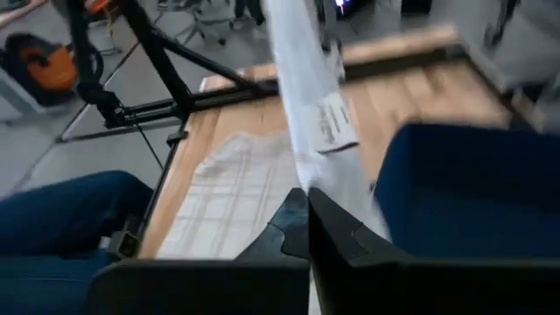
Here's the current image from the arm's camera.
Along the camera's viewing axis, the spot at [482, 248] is forty centimetres out.
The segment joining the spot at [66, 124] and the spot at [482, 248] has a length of two hundred ninety-nine centimetres.
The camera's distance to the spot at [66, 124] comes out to two hundred forty-four centimetres.
